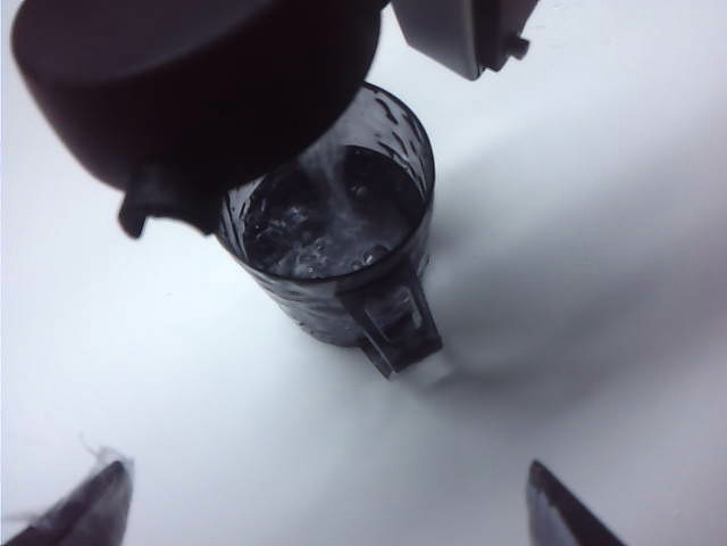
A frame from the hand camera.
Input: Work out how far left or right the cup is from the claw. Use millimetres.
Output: 1 millimeter to the right
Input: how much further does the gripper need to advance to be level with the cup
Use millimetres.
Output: roughly 73 millimeters
